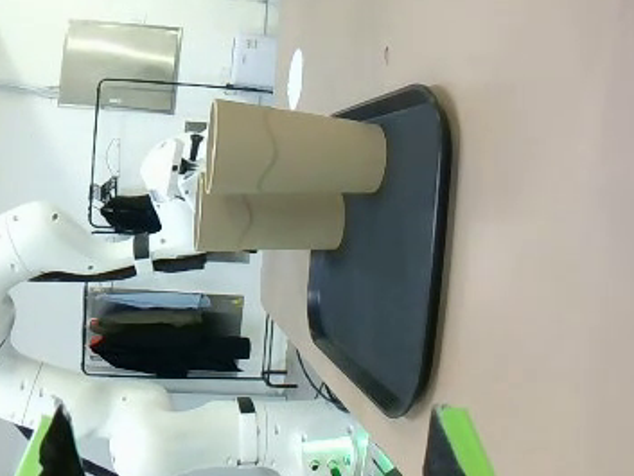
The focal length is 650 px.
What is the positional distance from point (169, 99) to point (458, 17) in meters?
4.006

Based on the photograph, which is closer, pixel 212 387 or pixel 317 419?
pixel 317 419

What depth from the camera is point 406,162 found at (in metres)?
0.534

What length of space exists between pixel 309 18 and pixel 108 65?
11.816 ft

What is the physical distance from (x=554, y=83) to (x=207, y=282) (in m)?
4.081

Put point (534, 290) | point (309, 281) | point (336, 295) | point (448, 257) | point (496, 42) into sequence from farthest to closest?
point (309, 281) → point (336, 295) → point (448, 257) → point (496, 42) → point (534, 290)

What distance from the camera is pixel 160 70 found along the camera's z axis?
13.803 feet

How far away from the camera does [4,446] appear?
13.178 ft

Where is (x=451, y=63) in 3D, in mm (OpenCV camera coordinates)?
(101, -128, 465)

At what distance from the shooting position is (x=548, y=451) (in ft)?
1.063

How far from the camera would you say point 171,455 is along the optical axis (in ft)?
3.031

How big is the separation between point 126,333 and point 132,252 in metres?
3.274

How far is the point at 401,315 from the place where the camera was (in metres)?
0.523

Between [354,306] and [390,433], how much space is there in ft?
0.481

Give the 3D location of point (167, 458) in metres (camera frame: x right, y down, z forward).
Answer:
(-0.219, 0.333, 0.922)

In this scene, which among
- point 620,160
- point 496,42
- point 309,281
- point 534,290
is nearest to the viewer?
point 620,160

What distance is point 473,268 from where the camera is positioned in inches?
16.82

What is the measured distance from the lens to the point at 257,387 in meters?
4.328

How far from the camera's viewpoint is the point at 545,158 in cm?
34.9

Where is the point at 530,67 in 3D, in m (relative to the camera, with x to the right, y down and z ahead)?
(0.127, -0.099, 0.362)

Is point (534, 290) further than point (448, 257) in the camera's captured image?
No

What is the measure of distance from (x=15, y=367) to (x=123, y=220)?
3.171 metres

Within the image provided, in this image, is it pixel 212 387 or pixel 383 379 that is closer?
pixel 383 379
